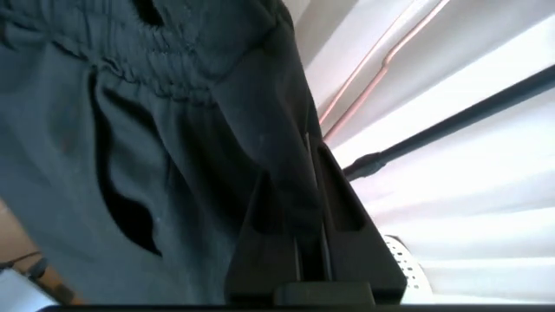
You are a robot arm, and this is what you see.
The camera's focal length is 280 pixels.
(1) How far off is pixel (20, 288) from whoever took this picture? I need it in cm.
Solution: approximately 60.0 cm
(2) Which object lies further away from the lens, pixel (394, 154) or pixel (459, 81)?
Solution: pixel (459, 81)
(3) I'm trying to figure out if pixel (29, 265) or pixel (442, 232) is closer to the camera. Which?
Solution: pixel (29, 265)
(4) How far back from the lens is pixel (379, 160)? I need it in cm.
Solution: approximately 42.8 cm
